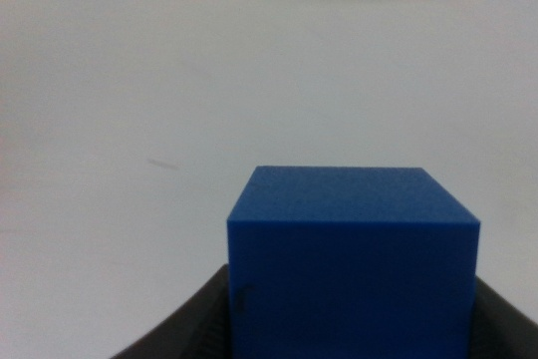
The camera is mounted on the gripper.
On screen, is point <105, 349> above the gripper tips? No.
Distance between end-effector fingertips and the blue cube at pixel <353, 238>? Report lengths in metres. I estimate 0.04 metres.
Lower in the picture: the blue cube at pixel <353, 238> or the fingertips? The fingertips are lower in the picture.
